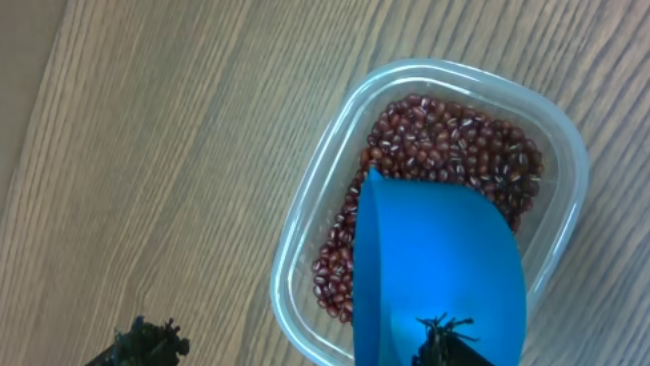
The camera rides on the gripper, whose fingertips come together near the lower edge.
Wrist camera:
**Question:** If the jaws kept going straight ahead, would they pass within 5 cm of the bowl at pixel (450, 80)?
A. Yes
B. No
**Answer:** B

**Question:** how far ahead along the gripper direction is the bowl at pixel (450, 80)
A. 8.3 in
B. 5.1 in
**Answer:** B

